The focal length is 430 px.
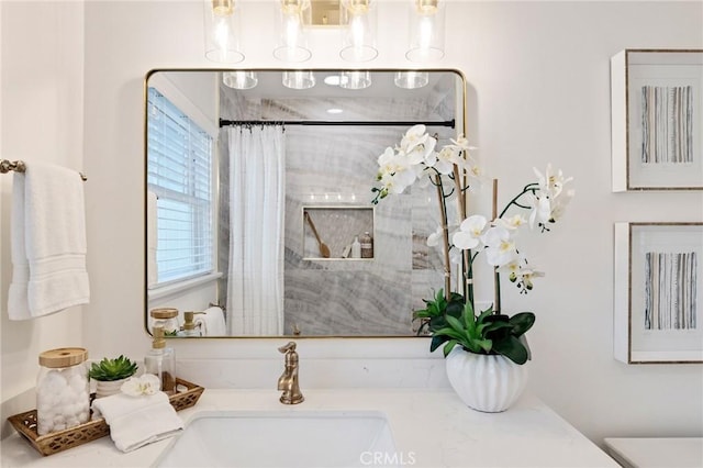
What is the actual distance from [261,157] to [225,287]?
16.3 inches

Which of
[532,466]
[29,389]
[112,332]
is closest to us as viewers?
[532,466]

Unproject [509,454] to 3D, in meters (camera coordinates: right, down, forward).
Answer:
(0.34, 0.48, 0.92)

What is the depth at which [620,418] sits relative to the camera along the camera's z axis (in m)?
1.34

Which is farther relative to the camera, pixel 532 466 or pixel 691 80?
pixel 691 80

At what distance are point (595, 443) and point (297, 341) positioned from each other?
3.25 feet

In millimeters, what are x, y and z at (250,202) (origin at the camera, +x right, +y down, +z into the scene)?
(-308, -96, 1308)

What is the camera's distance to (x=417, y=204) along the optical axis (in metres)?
1.31

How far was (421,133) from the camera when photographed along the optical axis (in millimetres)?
1146

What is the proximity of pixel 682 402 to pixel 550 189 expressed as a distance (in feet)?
2.85

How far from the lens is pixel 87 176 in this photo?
51.5 inches

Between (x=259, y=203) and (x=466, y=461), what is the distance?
34.5 inches

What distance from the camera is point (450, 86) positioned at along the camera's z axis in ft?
4.36

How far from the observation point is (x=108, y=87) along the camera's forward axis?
51.9 inches

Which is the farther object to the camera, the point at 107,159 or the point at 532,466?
the point at 107,159

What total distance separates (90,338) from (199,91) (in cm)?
83

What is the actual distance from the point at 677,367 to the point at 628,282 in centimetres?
34

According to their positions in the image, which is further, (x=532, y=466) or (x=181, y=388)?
(x=181, y=388)

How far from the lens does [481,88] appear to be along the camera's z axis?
1.34 metres

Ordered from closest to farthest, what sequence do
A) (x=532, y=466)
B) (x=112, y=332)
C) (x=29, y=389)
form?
(x=532, y=466) → (x=29, y=389) → (x=112, y=332)

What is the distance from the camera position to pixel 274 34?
134 cm

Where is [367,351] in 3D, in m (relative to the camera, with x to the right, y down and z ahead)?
(0.05, 0.36, 1.33)

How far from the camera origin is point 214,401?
1.22 meters
